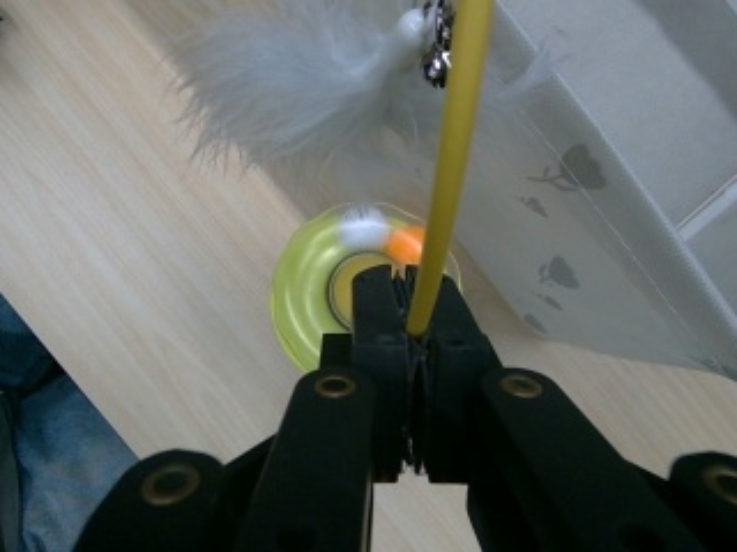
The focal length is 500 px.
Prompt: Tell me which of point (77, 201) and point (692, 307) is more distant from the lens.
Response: Between point (77, 201) and point (692, 307), the object deeper in the scene is point (77, 201).

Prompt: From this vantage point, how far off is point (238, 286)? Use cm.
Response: The depth of point (238, 286) is 35.2 cm.

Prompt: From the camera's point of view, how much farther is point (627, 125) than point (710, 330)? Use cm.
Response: The depth of point (627, 125) exceeds that of point (710, 330) by 19.0 cm.

